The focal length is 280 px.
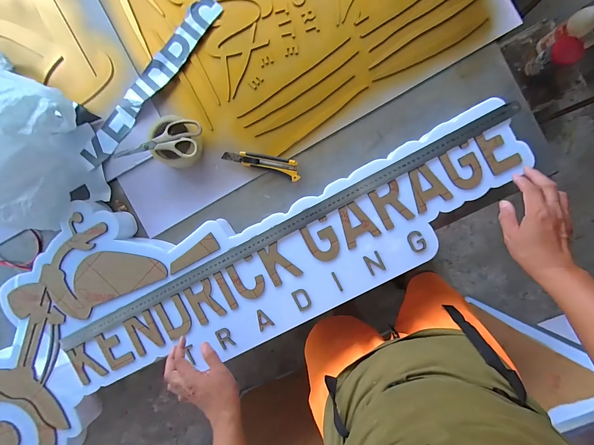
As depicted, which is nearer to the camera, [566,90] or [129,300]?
[129,300]

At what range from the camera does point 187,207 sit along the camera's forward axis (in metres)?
0.648

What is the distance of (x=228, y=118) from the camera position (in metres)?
0.621

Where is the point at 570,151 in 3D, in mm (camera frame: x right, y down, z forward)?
(1252, -326, 1281)

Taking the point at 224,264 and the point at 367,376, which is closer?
the point at 367,376

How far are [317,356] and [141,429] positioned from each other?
1.316m

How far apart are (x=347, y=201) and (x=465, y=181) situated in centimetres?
22.4

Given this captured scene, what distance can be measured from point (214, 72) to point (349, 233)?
0.461 m

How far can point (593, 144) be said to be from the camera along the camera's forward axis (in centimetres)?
127.0

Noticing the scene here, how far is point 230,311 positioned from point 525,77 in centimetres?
143.1

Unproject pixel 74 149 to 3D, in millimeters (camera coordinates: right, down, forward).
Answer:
(-496, -163, 626)

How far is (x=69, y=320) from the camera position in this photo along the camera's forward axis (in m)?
0.601

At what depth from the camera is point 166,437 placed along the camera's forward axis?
57.64 inches

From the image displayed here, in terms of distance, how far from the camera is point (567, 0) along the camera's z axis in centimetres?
122.6

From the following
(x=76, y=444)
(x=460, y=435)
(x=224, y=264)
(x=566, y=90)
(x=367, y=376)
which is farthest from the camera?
(x=566, y=90)

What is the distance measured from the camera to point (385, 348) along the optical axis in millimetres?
531

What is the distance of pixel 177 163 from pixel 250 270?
274mm

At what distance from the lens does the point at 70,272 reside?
1.940ft

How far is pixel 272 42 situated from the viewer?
60.9cm

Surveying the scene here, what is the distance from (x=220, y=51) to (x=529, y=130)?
689mm

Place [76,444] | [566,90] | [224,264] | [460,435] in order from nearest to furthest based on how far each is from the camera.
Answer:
[460,435], [224,264], [76,444], [566,90]

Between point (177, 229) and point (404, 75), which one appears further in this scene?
point (177, 229)

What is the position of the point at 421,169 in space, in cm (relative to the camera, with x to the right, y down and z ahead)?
(23.6, -10.0, 53.2)
